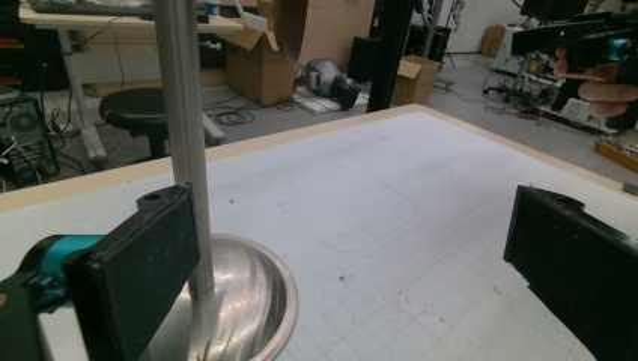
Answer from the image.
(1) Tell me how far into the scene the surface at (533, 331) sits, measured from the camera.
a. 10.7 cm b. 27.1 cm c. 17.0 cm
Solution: b.
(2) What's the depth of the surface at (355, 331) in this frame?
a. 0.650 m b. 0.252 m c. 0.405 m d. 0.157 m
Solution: b.
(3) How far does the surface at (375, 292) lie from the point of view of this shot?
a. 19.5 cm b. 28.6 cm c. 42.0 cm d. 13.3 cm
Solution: b.
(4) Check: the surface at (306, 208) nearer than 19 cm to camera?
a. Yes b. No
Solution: b.
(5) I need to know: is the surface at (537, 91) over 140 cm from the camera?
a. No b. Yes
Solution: b.
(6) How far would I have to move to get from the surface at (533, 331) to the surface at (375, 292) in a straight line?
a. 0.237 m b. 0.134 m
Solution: b.
